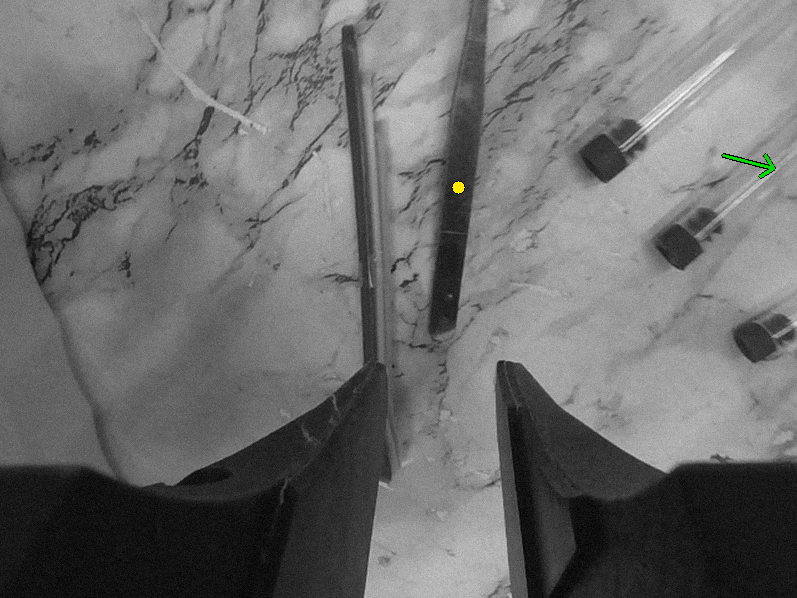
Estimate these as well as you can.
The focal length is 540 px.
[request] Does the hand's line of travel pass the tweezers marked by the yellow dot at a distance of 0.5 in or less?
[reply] No
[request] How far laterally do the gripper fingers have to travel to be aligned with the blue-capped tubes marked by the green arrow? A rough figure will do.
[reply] I'd say 4 in to the right.
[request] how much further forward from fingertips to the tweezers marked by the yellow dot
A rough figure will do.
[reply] Something like 2 in.
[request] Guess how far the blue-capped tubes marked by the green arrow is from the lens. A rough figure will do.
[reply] The camera is 7 in from the blue-capped tubes marked by the green arrow.
